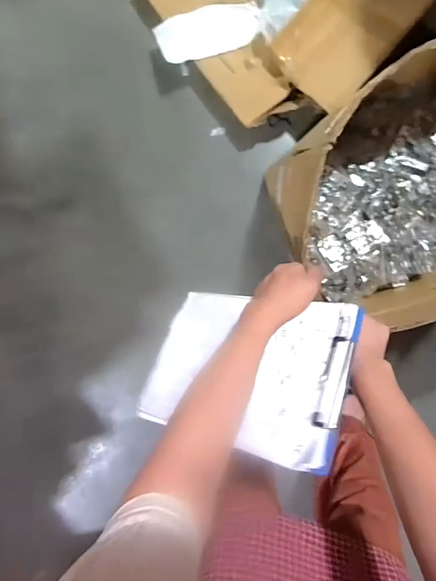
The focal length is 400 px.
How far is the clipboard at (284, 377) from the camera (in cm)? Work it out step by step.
Opposite edges: (157, 356), (346, 394)
True size ≈ 27.6 cm
Size in pixels = √((346 - 157)² + (394 - 356)²) = 193 px
Distance from the camera = focal length × true size / size in pixels = 400 × 27.6 / 193 = 57.2 cm
